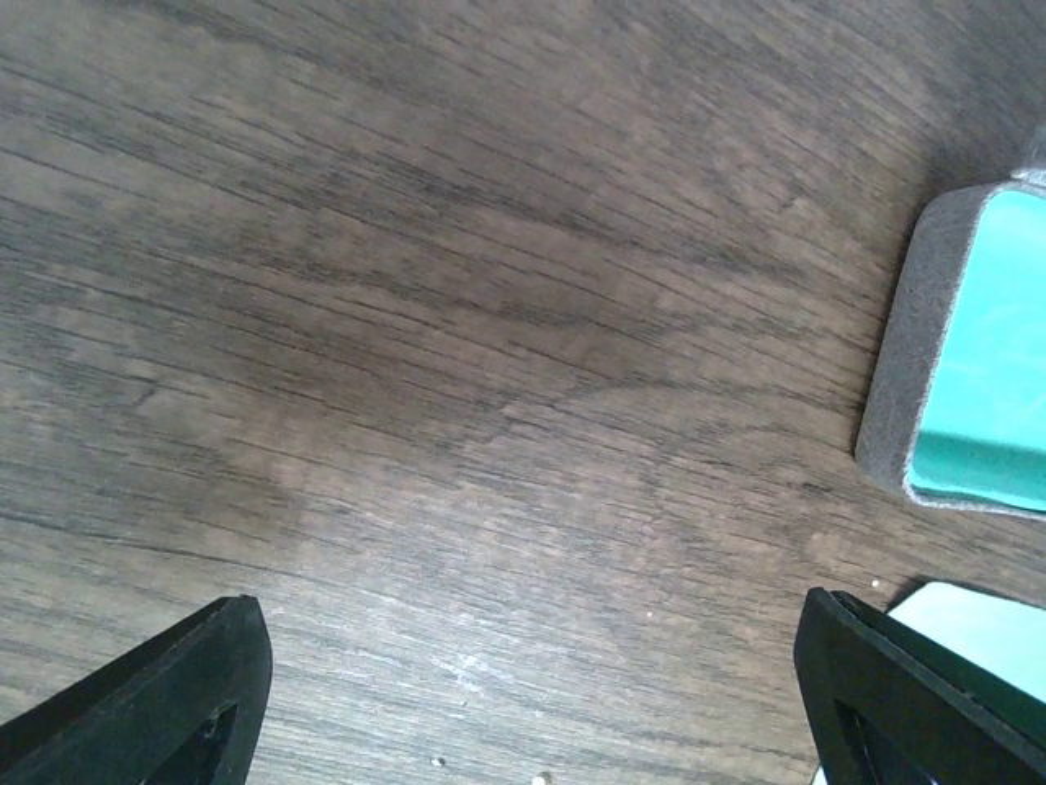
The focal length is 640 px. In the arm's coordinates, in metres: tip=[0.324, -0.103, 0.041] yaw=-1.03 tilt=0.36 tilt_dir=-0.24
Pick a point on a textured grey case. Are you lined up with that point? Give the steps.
Textured grey case: at (942, 237)
Where the gripper would land: (489, 543)
Gap right in the image ≈ 0.092 m
Gap up in the image ≈ 0.059 m
Image right, in the arm's axes = (cos(yaw), sin(yaw)) = (cos(-1.03), sin(-1.03)) = (0.515, -0.857)
Image up, in the arm's axes = (-sin(yaw), cos(yaw)) = (0.857, 0.515)
Move = gap right · image right + gap up · image up = 0.092 · (0.515, -0.857) + 0.059 · (0.857, 0.515) = (0.098, -0.048) m
Goal = tip + move = (0.324, -0.103) + (0.098, -0.048) = (0.422, -0.151) m
Distance to move = √(0.098² + (-0.048)²) = 0.109 m
Lined up (within 0.02 m)? 0.109 ≥ 0.02, so no
